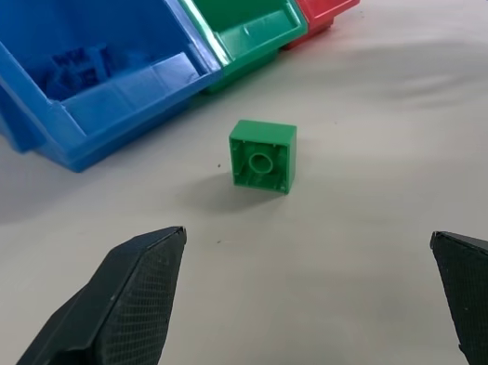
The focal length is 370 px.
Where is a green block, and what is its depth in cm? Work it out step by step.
Position in the image: (262, 147)
Endpoints: (258, 188), (265, 122)
Size in pixels = √((265 - 258)² + (188 - 122)²) = 66 px
True size ≈ 3.6 cm
Depth = focal length × true size / size in pixels = 370 × 3.6 / 66 = 20.2 cm
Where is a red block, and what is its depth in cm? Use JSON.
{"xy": [320, 8], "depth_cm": 34.9}
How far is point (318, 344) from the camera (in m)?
0.13
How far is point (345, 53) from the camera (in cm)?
35.9
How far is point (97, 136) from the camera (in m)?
0.19
